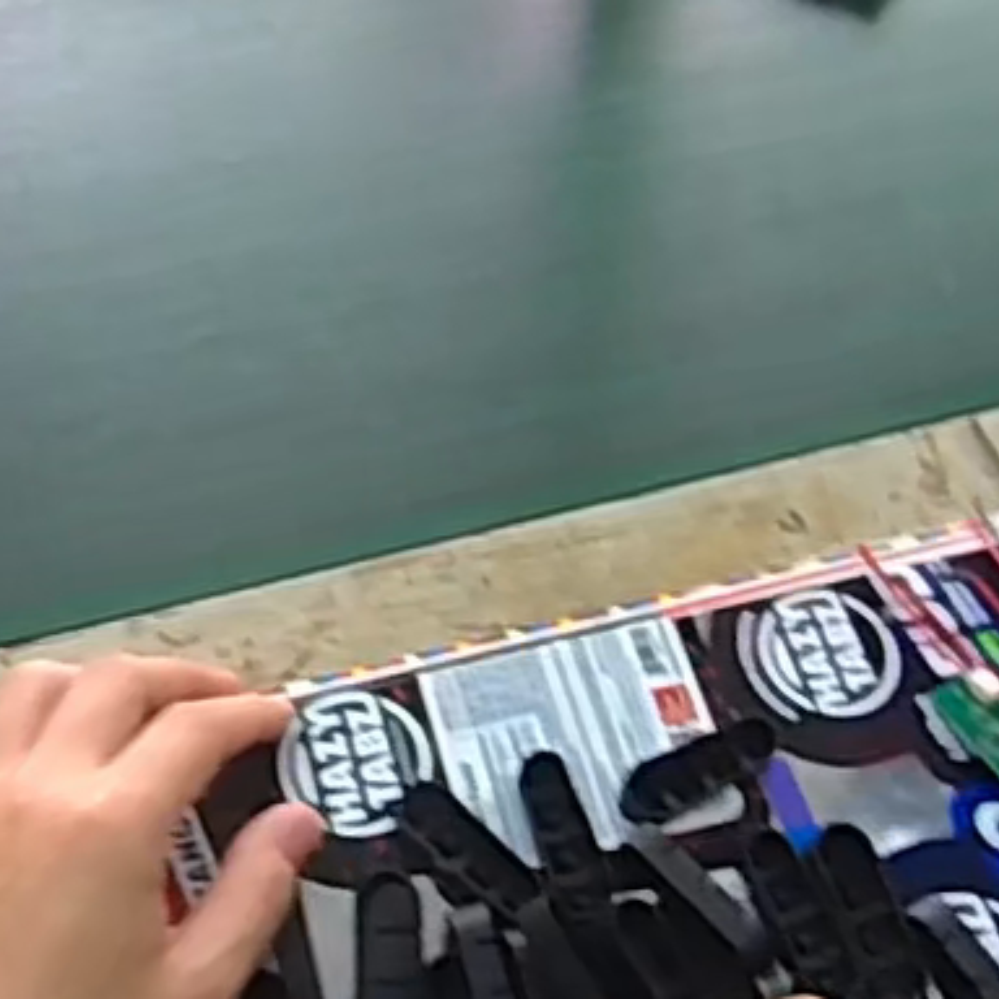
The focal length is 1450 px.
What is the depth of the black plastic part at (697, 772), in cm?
41.2
